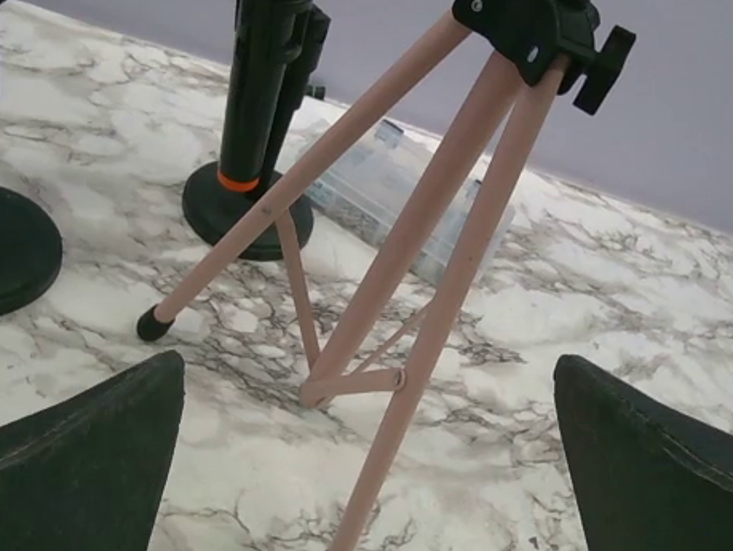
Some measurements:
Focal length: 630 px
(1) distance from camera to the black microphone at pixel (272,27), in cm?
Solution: Approx. 39.2 cm.
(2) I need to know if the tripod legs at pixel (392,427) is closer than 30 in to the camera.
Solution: Yes.
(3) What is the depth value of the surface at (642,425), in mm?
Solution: Approx. 96 mm.
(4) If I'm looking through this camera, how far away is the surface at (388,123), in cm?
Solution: Approx. 65.6 cm.
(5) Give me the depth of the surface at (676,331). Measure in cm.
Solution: Approx. 69.4 cm.
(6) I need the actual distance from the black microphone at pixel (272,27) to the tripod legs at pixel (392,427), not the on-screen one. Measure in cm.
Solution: Approx. 25.3 cm.
